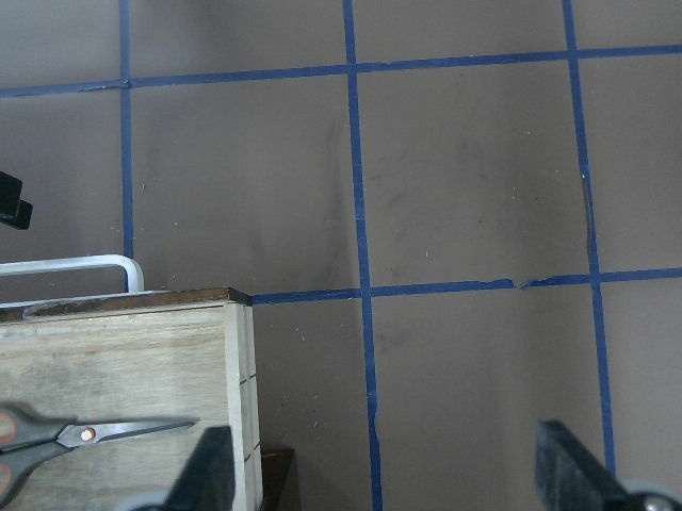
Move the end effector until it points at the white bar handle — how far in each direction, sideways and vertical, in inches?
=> left: 7.3in, up: 1.3in
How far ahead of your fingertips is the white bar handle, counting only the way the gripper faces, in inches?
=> 8.2in
